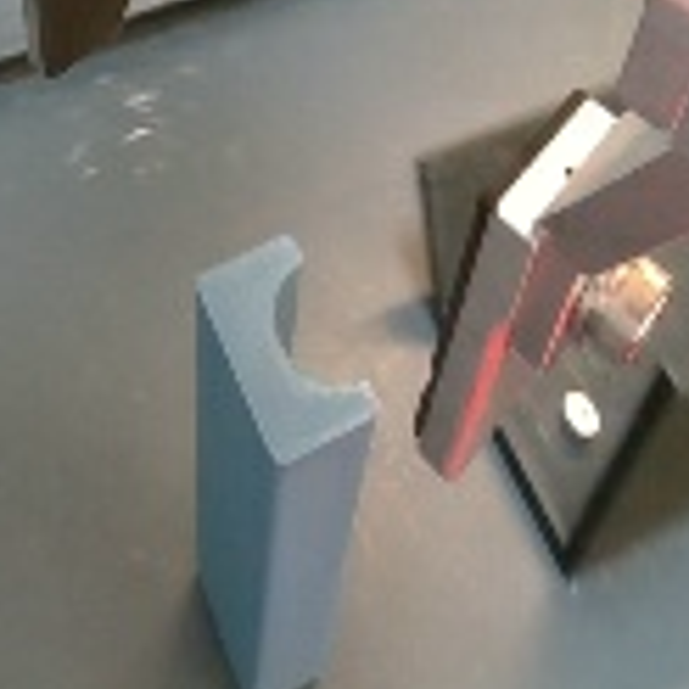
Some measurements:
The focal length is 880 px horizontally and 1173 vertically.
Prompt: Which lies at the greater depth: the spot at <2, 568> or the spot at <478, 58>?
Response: Of the spot at <2, 568> and the spot at <478, 58>, the more distant from the viewpoint is the spot at <478, 58>.

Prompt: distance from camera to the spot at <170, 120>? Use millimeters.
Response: Along the camera's viewing axis, the spot at <170, 120> is 346 millimetres out.

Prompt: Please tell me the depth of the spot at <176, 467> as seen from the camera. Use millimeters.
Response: Along the camera's viewing axis, the spot at <176, 467> is 274 millimetres out.

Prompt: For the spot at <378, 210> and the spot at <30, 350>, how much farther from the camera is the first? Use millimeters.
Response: The spot at <378, 210> sits deeper in the scene than the spot at <30, 350>, by 50 millimetres.

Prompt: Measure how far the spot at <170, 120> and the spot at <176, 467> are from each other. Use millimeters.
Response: As the crow flies, the spot at <170, 120> to the spot at <176, 467> is 121 millimetres.

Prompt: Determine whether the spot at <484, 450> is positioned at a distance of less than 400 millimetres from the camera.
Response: yep

